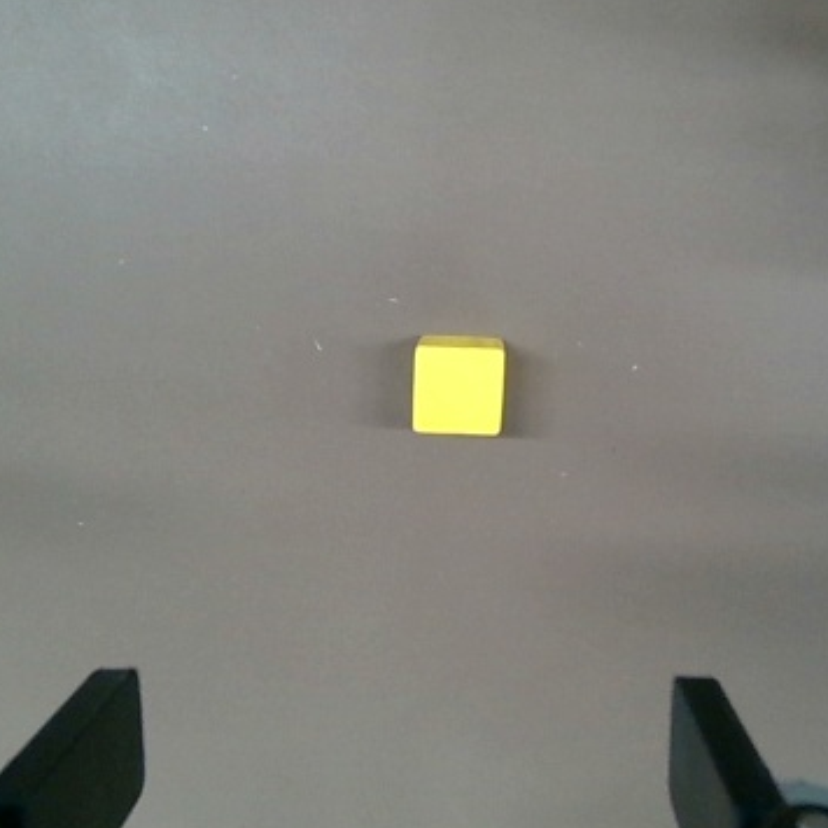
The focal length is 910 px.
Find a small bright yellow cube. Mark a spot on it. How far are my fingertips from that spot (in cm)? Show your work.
Where the fingertips would meet: pixel (415, 698), depth ≈ 16.4 cm
Small bright yellow cube: pixel (460, 367), depth ≈ 49.6 cm
Forward = object depth - fingertip depth = 49.6 - 16.4 = 33.2 cm
Right of the fingertips ≈ 0.3 cm
Down from the fingertips ≈ -6.1 cm
Total distance = sqrt(forward^2 + right^2 + down^2) = sqrt(33.2^2 + 0.3^2 + (-6.1)^2) = 33.8 cm
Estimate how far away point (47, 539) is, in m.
0.578
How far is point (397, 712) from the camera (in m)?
0.594
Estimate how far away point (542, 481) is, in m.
0.563
